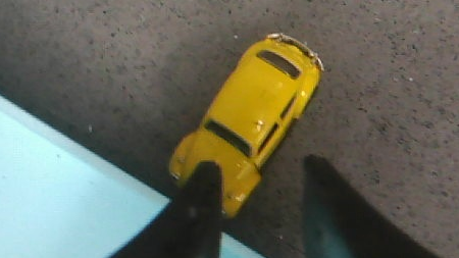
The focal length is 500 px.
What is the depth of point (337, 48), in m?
0.305
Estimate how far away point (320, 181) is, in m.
0.102
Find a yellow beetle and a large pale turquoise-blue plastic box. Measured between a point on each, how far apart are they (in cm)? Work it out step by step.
Yellow beetle: pixel (270, 87), depth ~ 26.2 cm
Large pale turquoise-blue plastic box: pixel (30, 209), depth ~ 27.9 cm
Difference across the image ~ 14.8 cm
Depth difference = 27.9 - 26.2 = 1.7 cm
Straight-line distance = sqrt(difference across the image**2 + depth difference**2) = sqrt(14.8**2 + 1.7**2) = 14.9 cm
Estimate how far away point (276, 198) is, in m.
0.279
